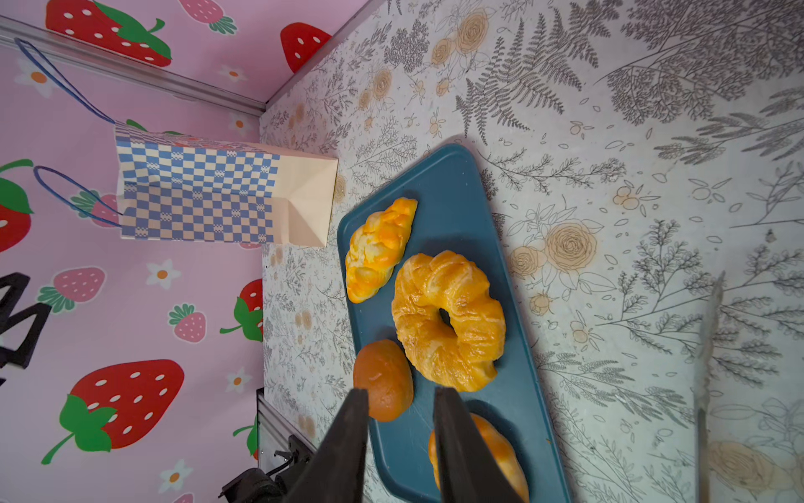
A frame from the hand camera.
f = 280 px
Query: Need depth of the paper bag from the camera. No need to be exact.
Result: 39 cm
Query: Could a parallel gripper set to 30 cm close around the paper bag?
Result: yes
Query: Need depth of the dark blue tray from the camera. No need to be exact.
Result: 33 cm
